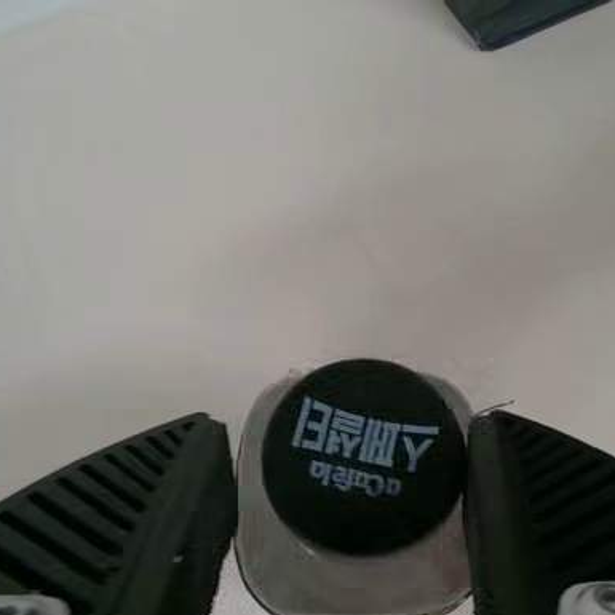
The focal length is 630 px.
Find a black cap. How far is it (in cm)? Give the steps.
Position in the image: (365, 446)
Endpoints: (364, 360), (364, 555)
Size in pixels = 555 - 360 = 195 px
True size ≈ 3.6 cm
Depth = focal length × true size / size in pixels = 630 × 3.6 / 195 = 11.6 cm
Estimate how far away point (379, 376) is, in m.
0.118
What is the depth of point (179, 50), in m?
0.348
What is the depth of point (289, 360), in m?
0.296
